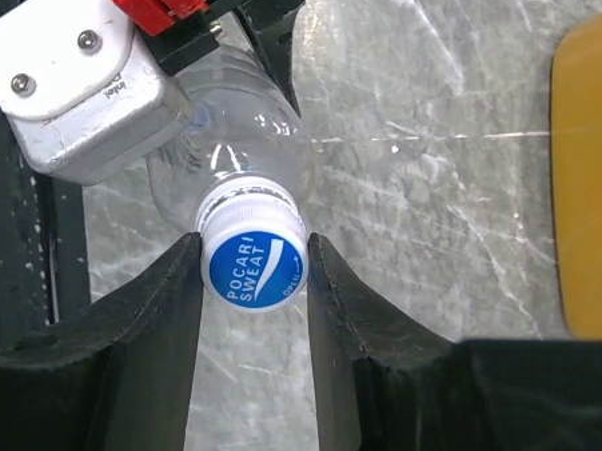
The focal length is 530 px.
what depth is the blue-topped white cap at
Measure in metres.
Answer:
Approximately 0.132 m.
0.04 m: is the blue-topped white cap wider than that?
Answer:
Nope.
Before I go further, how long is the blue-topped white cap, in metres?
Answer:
Approximately 0.038 m.
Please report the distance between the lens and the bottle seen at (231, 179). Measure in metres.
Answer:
Approximately 0.154 m.
